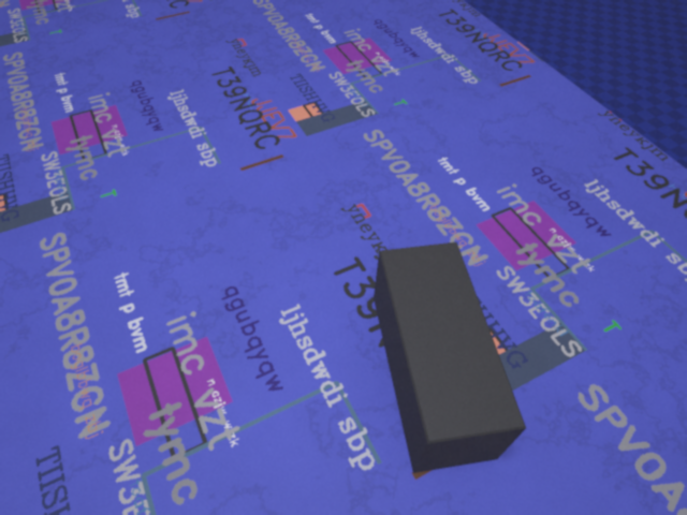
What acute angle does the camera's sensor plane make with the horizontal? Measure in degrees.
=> 37 degrees
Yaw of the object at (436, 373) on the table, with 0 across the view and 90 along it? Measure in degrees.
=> 81 degrees
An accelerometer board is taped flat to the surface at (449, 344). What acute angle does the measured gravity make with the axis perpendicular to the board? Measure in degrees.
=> 0 degrees
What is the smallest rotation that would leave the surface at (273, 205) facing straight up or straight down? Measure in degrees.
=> 0 degrees
